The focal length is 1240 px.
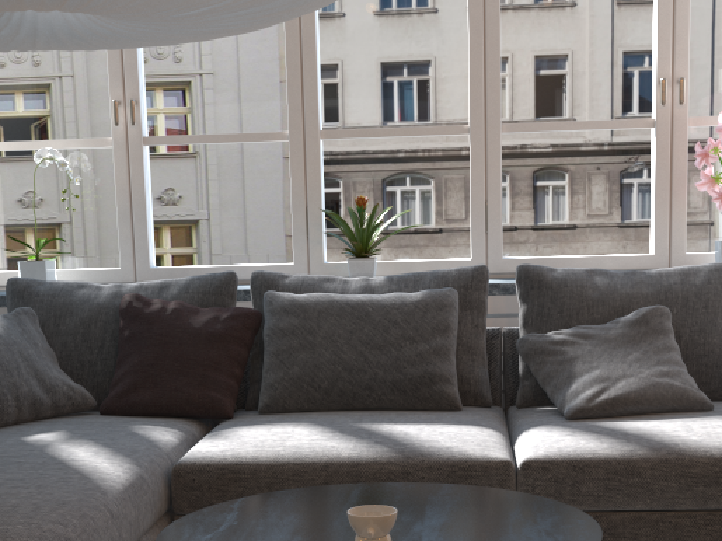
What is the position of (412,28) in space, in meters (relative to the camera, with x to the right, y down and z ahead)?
(2.42, -11.15, 59.99)

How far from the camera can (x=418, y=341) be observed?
4.02m

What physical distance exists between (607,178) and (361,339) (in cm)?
5445

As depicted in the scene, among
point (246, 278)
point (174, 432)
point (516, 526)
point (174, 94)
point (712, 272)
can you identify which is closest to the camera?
point (516, 526)

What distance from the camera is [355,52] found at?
199ft

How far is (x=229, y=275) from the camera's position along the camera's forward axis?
432 cm

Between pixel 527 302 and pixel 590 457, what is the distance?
0.96m

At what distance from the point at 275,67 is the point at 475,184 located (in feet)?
187

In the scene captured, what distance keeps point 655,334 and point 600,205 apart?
54.3 metres

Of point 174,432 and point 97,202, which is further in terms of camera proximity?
point 97,202

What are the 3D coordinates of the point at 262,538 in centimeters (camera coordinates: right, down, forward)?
(-18, 50, 229)

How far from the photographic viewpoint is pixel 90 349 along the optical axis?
421cm

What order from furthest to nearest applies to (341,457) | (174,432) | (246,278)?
(246,278) → (174,432) → (341,457)

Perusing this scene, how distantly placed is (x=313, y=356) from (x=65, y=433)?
830 mm

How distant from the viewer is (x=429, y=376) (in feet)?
13.0

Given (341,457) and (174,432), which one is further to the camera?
(174,432)

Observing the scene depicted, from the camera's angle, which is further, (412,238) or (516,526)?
(412,238)

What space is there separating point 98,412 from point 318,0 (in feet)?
6.57

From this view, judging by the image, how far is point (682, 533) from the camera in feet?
10.8

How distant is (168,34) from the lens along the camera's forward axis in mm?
2647

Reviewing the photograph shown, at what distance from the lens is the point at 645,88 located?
186ft

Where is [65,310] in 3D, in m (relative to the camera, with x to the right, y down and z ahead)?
(-1.02, 0.14, 4.28)

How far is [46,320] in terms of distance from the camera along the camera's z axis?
14.0ft
